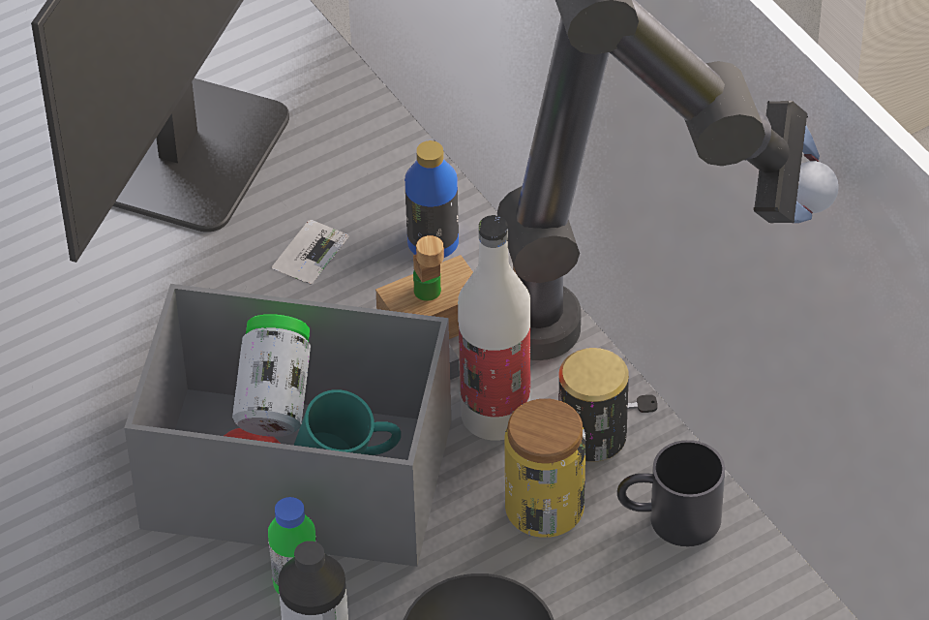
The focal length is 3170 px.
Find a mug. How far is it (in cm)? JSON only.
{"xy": [682, 493], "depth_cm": 337.9}
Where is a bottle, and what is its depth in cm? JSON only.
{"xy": [313, 585], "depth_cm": 316.4}
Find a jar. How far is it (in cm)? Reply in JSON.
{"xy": [545, 468], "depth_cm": 325.5}
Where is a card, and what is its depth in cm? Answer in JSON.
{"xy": [310, 252], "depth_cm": 362.1}
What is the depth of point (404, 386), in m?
3.42
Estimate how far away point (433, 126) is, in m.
4.50
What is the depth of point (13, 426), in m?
3.46
